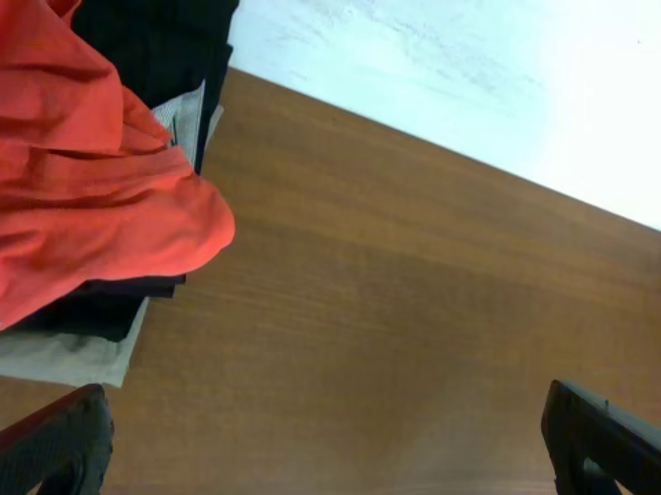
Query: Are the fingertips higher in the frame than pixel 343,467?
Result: Yes.
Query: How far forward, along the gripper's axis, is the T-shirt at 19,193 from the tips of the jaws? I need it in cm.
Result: 18.6 centimeters ahead.
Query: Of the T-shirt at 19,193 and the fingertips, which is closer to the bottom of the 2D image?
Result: The fingertips are closer to the bottom edge than the T-shirt at 19,193.
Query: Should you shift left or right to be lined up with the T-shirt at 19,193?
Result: Left.
